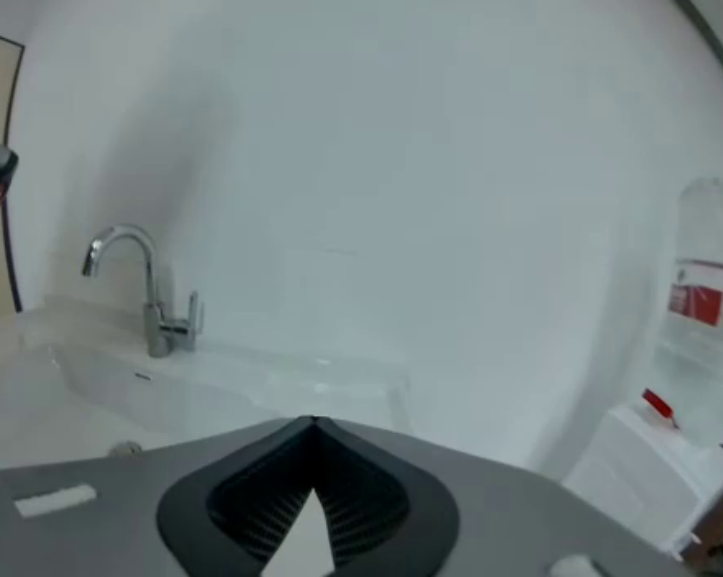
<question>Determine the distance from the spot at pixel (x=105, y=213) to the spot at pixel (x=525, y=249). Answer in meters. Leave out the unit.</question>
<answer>0.905</answer>
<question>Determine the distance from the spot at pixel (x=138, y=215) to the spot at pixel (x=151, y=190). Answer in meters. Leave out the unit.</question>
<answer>0.062</answer>
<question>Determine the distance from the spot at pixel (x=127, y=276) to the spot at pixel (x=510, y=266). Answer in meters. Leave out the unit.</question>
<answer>0.810</answer>
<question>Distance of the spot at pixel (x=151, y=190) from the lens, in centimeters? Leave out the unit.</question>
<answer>38.3</answer>
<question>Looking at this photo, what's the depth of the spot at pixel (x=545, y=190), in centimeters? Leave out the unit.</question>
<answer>43.3</answer>
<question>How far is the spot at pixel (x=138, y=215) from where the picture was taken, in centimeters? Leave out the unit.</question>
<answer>38.9</answer>
